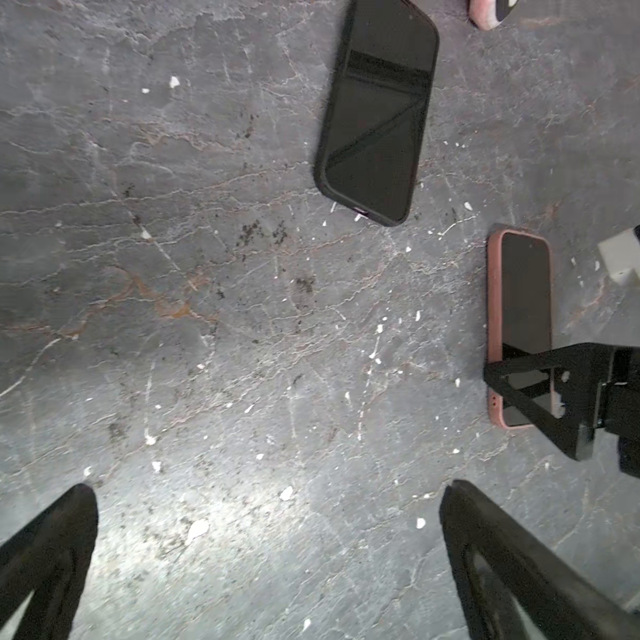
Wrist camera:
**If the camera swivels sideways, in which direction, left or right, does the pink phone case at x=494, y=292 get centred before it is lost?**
right

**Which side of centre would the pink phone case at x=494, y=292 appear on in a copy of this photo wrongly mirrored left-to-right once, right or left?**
left

